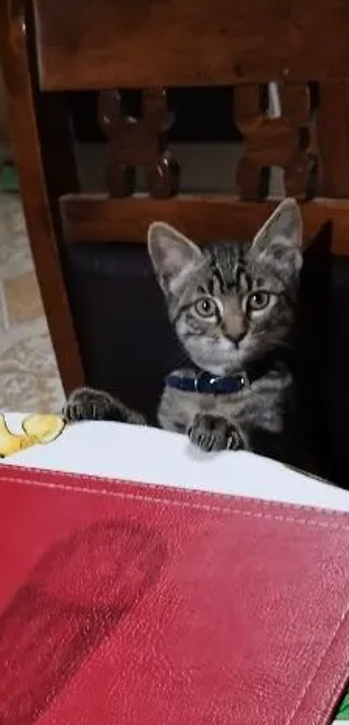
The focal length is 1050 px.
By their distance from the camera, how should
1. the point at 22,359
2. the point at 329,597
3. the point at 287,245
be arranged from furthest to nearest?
the point at 22,359 → the point at 287,245 → the point at 329,597

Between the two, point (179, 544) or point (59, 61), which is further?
point (59, 61)

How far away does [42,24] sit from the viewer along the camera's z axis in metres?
0.98

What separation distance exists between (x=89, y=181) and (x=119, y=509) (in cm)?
209

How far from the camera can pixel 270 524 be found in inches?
25.8

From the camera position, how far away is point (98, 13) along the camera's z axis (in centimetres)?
94

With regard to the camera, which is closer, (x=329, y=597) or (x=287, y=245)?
(x=329, y=597)

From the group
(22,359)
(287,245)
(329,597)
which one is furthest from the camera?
(22,359)

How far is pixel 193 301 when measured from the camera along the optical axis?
3.36 ft

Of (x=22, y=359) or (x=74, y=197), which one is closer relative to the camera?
(x=74, y=197)

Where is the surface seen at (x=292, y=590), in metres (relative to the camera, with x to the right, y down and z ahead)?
(0.07, 0.13, 0.60)

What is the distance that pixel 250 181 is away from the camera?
941 mm

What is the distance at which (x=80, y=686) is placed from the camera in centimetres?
57

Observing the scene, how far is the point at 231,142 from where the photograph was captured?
2553 mm

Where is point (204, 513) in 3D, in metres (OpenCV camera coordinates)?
(0.02, 0.10, 0.68)

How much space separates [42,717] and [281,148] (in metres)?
0.54

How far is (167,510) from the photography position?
69 cm

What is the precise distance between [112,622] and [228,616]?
7 cm

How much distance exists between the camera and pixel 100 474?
0.74m

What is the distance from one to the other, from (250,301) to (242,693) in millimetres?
545

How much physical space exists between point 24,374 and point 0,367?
3.5 inches

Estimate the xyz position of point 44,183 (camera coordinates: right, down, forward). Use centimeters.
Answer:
(-13, -18, 103)

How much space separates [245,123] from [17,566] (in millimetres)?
445
